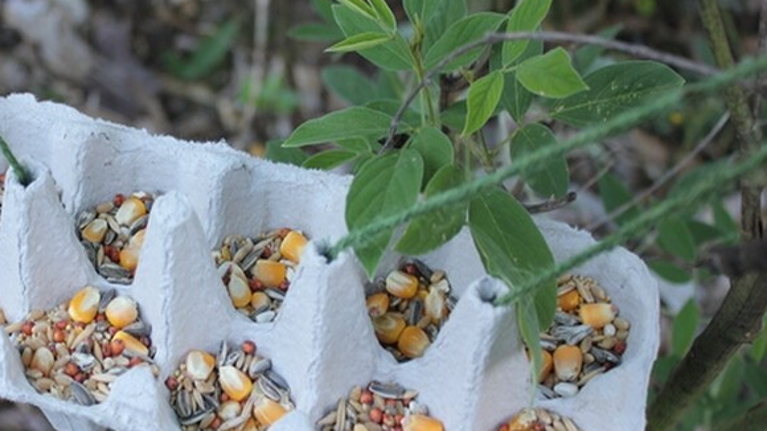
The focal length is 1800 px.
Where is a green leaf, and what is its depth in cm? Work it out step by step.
Pixel: (512, 246)
Edges: (482, 193), (553, 319)
Span in the image = sqrt((553 - 482)**2 + (319 - 193)**2) = 145 px
Physical span ~ 4.3 cm
Distance = focal length * physical span / span in the image = 1800 * 4.3 / 145 = 53.4 cm
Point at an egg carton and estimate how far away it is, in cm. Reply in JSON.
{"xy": [179, 294], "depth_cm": 57.2}
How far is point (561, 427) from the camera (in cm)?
56.4
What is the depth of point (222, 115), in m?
1.098
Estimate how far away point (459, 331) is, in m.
0.548
